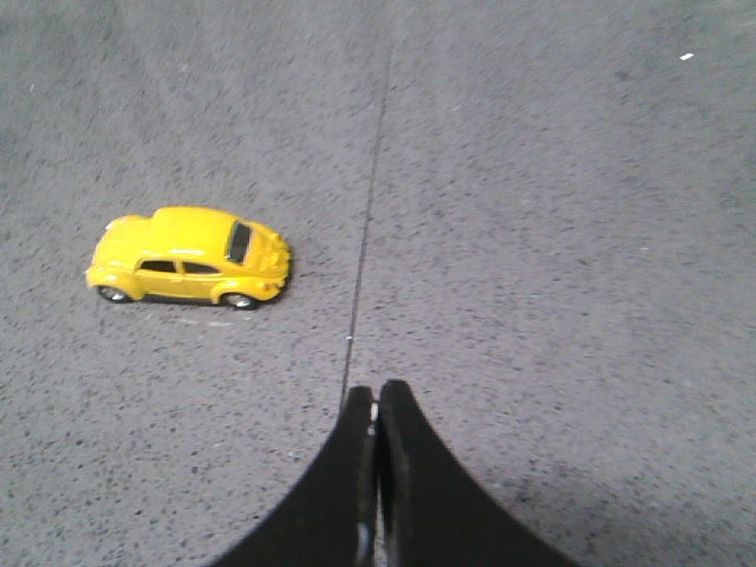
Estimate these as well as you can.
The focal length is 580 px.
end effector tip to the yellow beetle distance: 20.4 cm
